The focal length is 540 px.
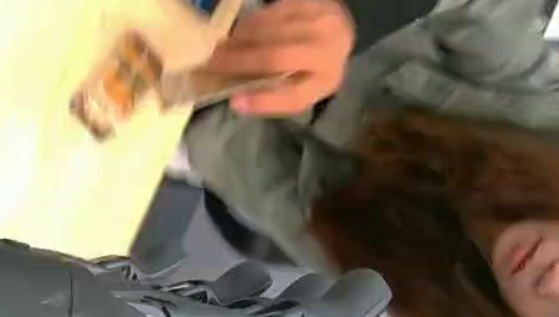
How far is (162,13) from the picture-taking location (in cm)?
52.1

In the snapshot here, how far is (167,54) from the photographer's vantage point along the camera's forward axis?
54.2 cm

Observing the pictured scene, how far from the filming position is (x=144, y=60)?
0.514 meters

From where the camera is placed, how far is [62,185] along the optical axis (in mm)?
493

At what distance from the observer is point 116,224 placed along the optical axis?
1.829 feet

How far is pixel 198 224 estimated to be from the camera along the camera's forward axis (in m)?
1.838

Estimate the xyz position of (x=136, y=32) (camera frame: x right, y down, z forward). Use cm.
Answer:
(-13.8, -12.0, 50.3)

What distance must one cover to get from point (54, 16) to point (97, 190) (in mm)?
176

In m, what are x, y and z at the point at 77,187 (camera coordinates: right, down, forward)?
(-0.195, 0.028, 0.507)

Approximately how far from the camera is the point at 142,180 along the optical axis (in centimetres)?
56.8

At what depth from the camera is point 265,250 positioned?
90.7cm

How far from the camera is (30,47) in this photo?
42.7 cm

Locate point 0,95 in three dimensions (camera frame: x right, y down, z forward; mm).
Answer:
(-228, -52, 421)
